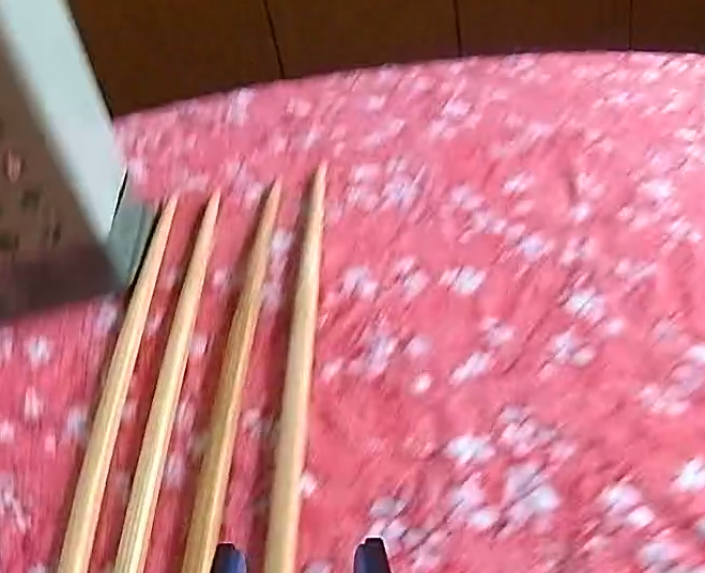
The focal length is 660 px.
- depth of the point at <673, 43> (inches): 54.3
- direct distance the point at <577, 398>–the point at <365, 14> (inches): 49.8
- which farther the point at <496, 198> or the point at <389, 462>: point at <496, 198>
- estimated depth of the point at <365, 14> (inches): 50.6
